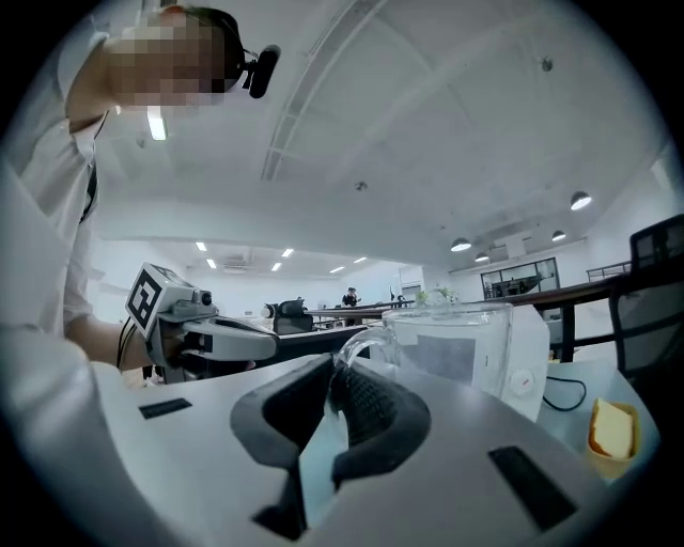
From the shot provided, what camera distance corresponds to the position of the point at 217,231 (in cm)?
211.1

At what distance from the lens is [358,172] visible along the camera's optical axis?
9.059 feet

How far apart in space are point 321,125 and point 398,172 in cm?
168.8

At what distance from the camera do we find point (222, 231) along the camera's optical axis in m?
2.15

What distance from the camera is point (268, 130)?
1624 mm

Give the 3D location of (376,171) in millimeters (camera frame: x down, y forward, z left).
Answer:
(-1957, 2745, -682)

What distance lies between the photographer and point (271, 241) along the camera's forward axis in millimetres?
2578

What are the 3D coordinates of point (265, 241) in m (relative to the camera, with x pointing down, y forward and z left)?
(-0.528, 2.521, 1.262)

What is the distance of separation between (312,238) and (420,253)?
3.44 metres

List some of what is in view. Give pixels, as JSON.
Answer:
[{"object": "cup", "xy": [461, 342]}]

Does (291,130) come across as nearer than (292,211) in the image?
Yes

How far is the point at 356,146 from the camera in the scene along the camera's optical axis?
2250 mm

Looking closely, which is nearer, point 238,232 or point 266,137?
point 266,137

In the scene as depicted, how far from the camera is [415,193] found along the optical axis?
3.27m

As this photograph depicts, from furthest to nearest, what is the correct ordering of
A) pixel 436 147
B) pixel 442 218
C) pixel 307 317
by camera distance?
pixel 442 218 > pixel 436 147 > pixel 307 317

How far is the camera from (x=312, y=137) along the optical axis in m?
2.00

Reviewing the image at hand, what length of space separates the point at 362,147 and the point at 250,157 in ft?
5.93

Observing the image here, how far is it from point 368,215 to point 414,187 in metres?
1.21
